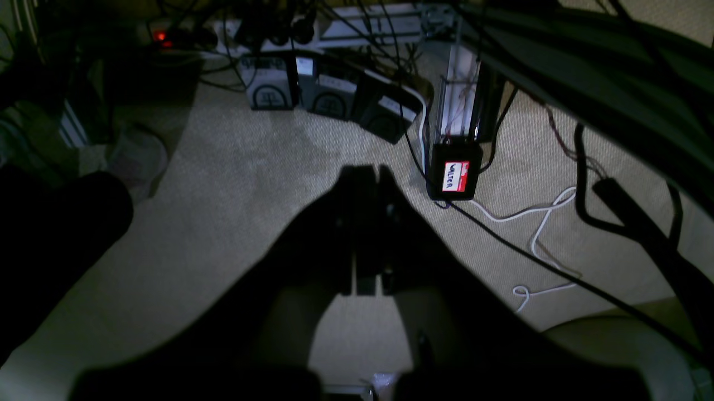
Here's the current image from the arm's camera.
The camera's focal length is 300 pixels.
How far from the camera would you say pixel 75,350 is?
Answer:
~127.4 cm
Pick the nearer of pixel 190,221 and pixel 168,157.
Answer:
Pixel 168,157
Please report the distance between the lens and pixel 141,248.
Answer:
~92.2 cm
From where this photo was taken, how far away is pixel 387,132?
Answer:
~64.6 cm
How far away does pixel 76,323 sit from the point where this was shot?
Answer:
~116.2 cm
Distance from pixel 141,248 to pixel 76,323?
Answer:
~60.0 cm
Tell me the distance between the camera and pixel 95,342.
Answer:
~123.6 cm
What's the spatial distance between pixel 190,221 and pixel 95,342?
Answer:
~90.1 cm
